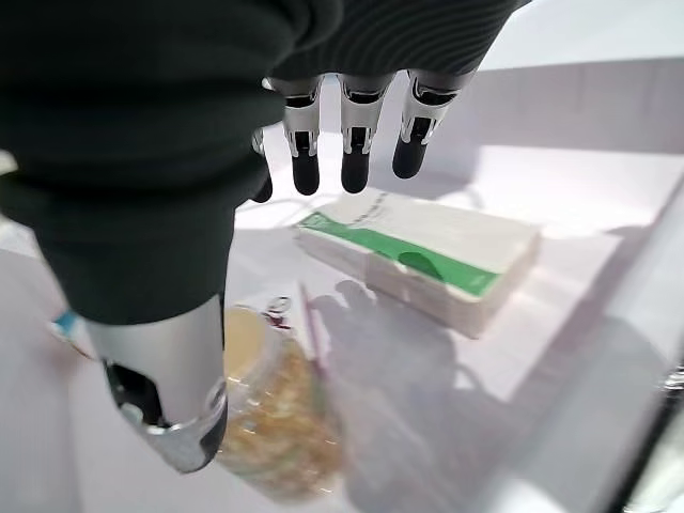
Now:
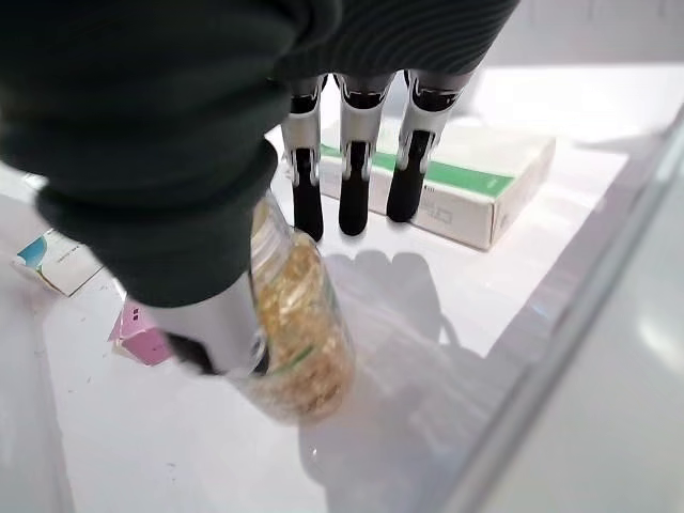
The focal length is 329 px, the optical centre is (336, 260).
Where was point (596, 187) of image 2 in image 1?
[584, 275]
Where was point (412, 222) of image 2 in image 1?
[403, 300]
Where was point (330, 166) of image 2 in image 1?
[332, 244]
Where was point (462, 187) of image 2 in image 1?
[450, 277]
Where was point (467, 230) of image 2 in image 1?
[457, 318]
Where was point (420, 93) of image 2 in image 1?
on the gripper
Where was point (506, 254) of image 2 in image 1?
[494, 344]
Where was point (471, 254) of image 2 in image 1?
[461, 341]
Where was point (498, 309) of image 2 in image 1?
[484, 405]
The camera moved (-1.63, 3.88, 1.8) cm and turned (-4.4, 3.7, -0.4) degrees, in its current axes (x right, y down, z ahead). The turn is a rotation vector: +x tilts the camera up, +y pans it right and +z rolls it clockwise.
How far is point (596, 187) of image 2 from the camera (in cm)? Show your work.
Match in image 1: (584, 275)
Lens distortion: small
Without the rotation = (584, 275) rotated by (4.4, -3.7, 0.4) degrees = (552, 251)
Shift in y = 251 - 187 = 64 px
Pixels from centre = 251 - 260 = -9 px
Depth = (focal length · move down - pixels from centre · move ahead) / shift = (329 · 3.88 - (-9) · 1.8) / 64 = (1276.52 - (-16.2)) / 64 = 1292.72 / 64 = 20.2 cm
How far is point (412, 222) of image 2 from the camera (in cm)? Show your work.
Match in image 1: (403, 300)
Lens distortion: small
Without the rotation = (403, 300) rotated by (4.4, -3.7, 0.4) degrees = (381, 275)
Shift in y = 275 - 222 = 53 px
Pixels from centre = 275 - 260 = 15 px
Depth = (focal length · move down - pixels from centre · move ahead) / shift = (329 · 3.88 - 15 · 1.8) / 53 = (1276.52 - 27) / 53 = 1249.52 / 53 = 23.6 cm
